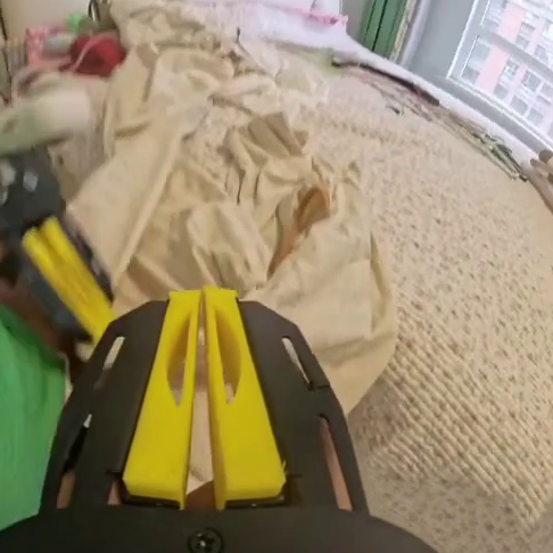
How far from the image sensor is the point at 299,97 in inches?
29.36

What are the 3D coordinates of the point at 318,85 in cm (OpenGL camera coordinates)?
(14.4, 55.8, -86.3)

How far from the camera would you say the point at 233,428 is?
0.220ft

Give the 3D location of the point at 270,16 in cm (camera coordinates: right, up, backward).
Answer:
(4.1, 134.5, -136.6)

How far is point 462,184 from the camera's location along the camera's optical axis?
0.725 metres

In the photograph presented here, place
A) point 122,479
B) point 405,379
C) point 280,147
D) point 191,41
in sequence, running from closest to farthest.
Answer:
point 122,479
point 405,379
point 280,147
point 191,41

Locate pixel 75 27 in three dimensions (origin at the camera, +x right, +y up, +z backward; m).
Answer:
(-0.548, 0.772, -0.663)

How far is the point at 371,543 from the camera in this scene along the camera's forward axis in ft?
0.146

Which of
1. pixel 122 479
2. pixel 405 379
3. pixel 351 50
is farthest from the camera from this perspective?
pixel 351 50

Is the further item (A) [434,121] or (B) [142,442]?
(A) [434,121]

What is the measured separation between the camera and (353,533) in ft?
0.151

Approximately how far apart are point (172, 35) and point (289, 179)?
552 mm

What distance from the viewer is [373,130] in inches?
30.60

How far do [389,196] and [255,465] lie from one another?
576 mm

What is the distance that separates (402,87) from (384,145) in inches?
34.46

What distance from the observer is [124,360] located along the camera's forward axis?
0.077 metres

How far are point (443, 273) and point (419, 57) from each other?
2.751 metres

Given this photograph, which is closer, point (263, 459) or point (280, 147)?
point (263, 459)

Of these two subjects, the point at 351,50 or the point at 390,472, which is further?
the point at 351,50

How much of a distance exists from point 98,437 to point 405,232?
515 millimetres

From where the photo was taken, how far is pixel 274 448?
0.065 metres

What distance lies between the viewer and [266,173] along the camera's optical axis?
18.96 inches

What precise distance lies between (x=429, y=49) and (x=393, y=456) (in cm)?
301.0
